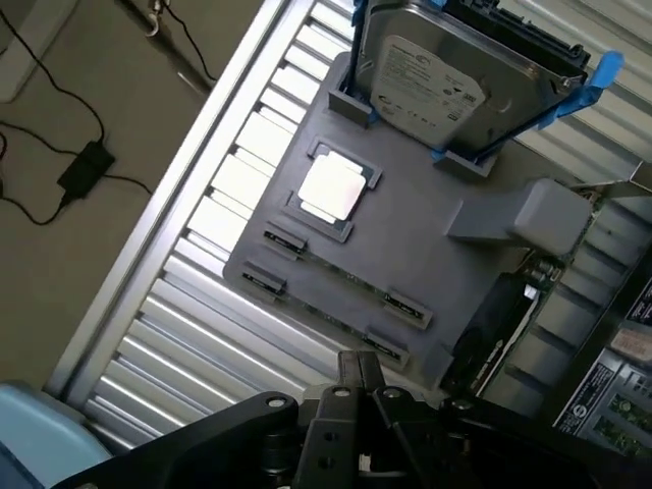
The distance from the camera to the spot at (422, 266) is 0.32 m.
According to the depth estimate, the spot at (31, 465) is 0.29 m from the camera.
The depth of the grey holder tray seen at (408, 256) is 0.32 m.
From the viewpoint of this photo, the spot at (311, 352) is 0.33 m away.
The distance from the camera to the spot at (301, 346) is 0.33 m.
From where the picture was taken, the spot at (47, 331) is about 1.21 m away.
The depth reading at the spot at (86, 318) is 0.33 m.
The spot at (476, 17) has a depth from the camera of 0.17 m.
